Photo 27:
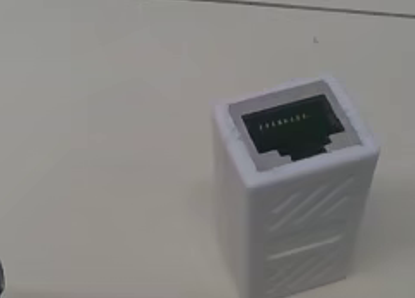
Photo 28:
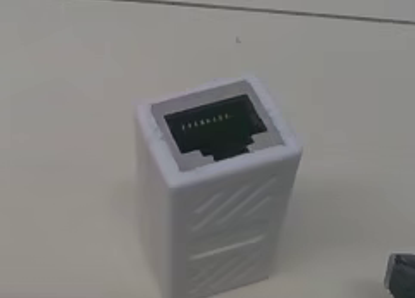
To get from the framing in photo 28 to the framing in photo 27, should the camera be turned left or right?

Left.

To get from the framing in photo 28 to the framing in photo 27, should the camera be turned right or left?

Left.

